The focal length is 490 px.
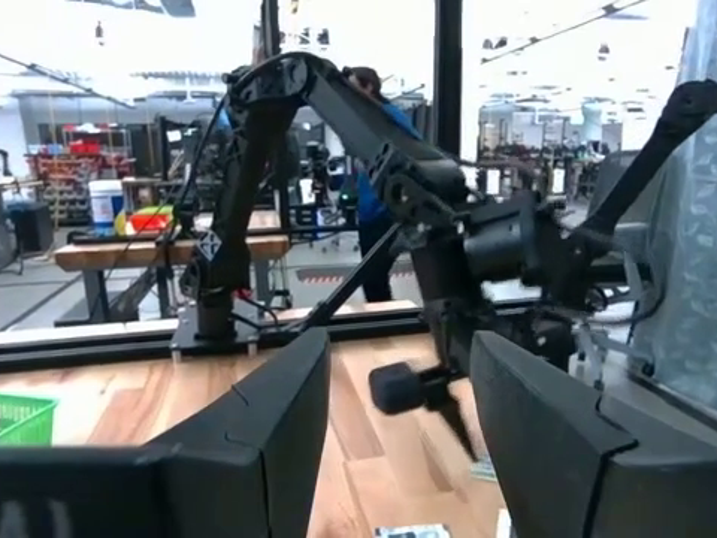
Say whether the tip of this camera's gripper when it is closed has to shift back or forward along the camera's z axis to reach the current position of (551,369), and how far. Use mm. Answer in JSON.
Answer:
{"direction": "back", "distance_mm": 26}

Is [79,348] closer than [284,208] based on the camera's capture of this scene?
Yes

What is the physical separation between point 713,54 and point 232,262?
2028mm

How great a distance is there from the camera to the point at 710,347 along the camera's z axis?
2.138m

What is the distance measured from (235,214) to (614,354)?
101.99 inches

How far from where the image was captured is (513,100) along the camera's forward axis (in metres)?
4.684

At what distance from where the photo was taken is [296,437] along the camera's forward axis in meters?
0.070

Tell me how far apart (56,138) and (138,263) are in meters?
3.877

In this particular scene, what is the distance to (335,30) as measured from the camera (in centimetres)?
419.6

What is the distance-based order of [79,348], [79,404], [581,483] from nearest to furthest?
[581,483] → [79,404] → [79,348]

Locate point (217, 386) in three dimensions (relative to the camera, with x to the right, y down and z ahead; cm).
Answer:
(-18.0, 15.0, 61.8)

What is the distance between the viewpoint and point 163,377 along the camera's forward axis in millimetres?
647

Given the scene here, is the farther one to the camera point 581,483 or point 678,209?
point 678,209

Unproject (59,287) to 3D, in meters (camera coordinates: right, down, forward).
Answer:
(-2.611, 0.164, 4.224)

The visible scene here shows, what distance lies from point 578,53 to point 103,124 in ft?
14.953

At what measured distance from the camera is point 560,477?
0.069 metres

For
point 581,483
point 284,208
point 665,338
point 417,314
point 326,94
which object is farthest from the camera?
point 665,338

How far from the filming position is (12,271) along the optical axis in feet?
15.831

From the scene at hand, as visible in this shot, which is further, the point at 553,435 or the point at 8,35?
the point at 8,35

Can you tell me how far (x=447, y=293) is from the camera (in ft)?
1.371

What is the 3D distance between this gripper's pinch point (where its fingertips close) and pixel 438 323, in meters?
0.324

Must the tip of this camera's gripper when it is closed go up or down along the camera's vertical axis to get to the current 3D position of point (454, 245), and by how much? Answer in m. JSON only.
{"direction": "up", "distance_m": 0.040}

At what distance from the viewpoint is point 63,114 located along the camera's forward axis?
4.586 meters

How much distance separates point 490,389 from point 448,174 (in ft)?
1.168

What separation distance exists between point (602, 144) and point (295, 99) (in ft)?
16.201

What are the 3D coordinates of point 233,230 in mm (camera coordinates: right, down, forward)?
(-170, -52, 662)

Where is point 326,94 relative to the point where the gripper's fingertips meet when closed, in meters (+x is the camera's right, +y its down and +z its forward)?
(-0.044, -0.194, 0.377)
